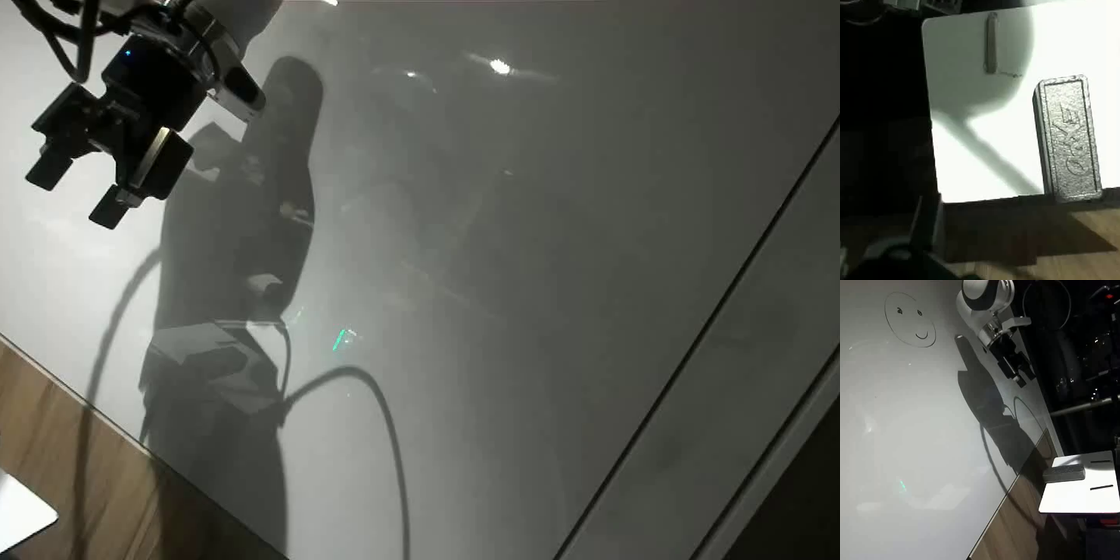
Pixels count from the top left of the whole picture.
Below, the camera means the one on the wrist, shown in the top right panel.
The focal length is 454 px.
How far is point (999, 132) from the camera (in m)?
0.487
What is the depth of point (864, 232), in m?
1.108
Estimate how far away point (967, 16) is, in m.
0.491
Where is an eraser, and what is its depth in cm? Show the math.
Pixel: (1070, 139)
Edges: (1058, 78), (1074, 201)
Apparent size = sqrt((1074 - 1058)^2 + (201 - 78)^2) = 124 px
True size: about 12.8 cm
Depth = focal length * true size / apparent size = 454 * 12.8 / 124 = 46.9 cm
